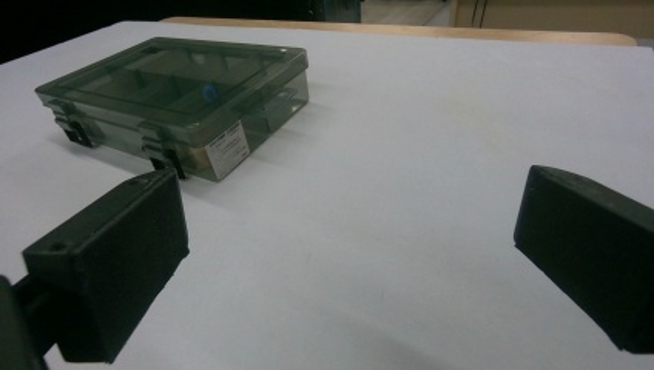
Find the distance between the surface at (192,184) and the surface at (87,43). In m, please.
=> 0.501 meters
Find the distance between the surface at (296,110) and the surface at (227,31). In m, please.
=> 0.308 meters
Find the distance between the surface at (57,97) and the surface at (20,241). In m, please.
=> 0.120 meters
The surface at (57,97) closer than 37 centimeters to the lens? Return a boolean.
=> True
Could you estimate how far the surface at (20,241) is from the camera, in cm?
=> 21.1 centimeters
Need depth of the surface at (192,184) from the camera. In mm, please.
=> 235 millimeters
